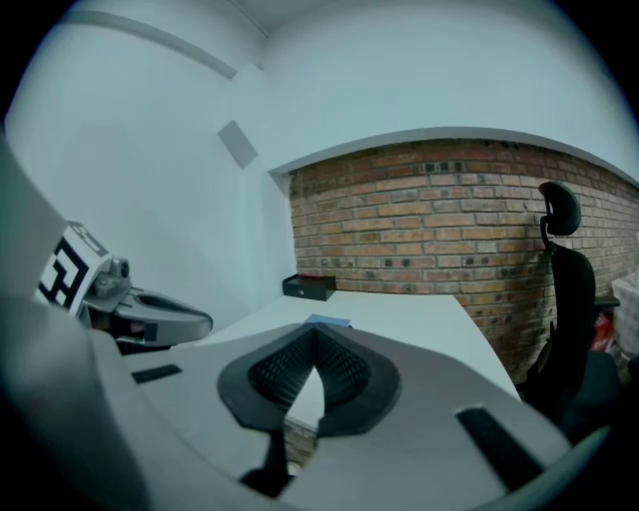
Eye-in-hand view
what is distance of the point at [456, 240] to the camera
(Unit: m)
0.504
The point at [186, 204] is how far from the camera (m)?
0.479
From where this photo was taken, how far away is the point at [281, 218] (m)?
0.792
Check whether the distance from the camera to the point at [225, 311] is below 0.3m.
No.
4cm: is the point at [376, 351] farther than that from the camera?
Yes.
